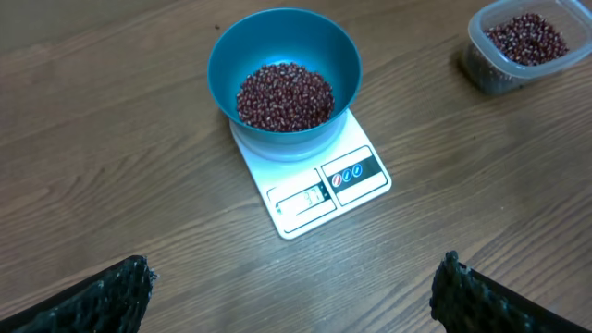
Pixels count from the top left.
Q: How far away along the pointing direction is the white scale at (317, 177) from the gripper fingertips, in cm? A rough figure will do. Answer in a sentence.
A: In the gripper's forward direction, the gap from the tips to the white scale at (317, 177) measures 25 centimetres.
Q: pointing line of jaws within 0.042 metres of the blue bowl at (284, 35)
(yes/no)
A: No.
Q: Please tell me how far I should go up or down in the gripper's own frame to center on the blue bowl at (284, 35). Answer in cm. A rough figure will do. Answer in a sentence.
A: The up/down move of the end effector in its own frame that lines it up with the blue bowl at (284, 35) is 5 centimetres up.
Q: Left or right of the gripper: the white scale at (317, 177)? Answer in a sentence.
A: Measured against the claw, the white scale at (317, 177) lies right.
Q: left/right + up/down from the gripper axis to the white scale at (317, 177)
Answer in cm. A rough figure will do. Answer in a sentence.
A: To line the gripper up with the white scale at (317, 177) in its own frame, it should move 2 centimetres to the right and 10 centimetres down.
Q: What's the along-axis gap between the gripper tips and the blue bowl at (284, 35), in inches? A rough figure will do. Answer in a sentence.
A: Measured along the approach axis, the fingertips are short of the blue bowl at (284, 35) by 13 inches.
